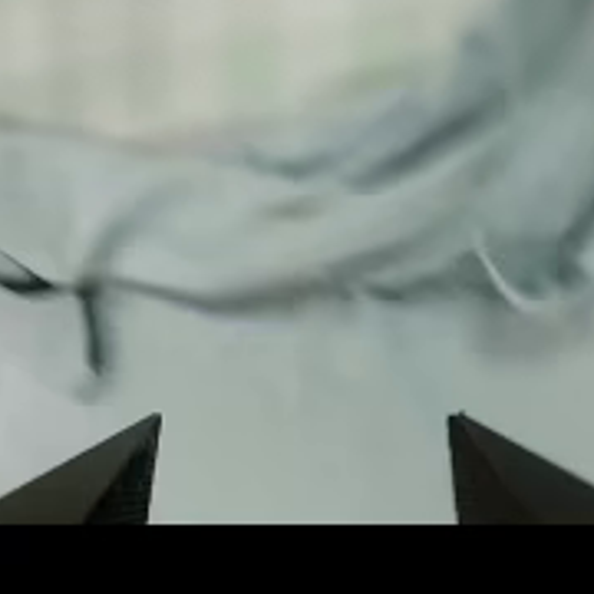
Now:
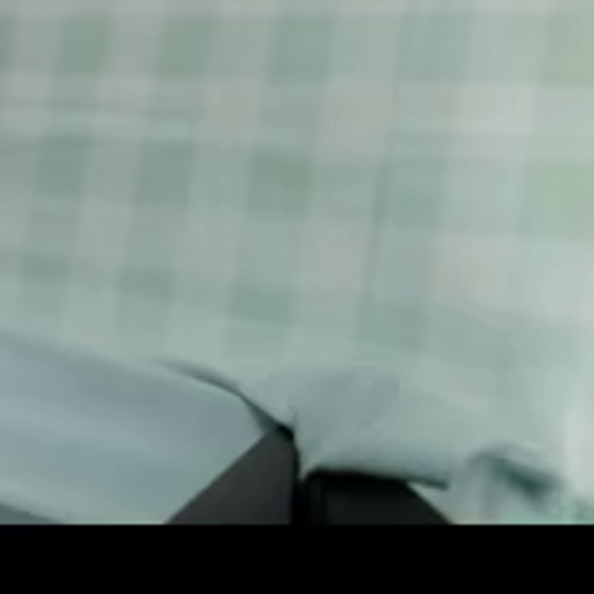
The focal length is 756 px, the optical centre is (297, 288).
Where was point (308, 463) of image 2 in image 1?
moved
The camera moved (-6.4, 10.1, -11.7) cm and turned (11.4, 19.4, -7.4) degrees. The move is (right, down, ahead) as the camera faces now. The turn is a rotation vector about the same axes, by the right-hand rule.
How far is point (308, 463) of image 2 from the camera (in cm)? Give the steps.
Match in image 1: it moved, so can't triangulate
Depth ≈ 17.5 cm
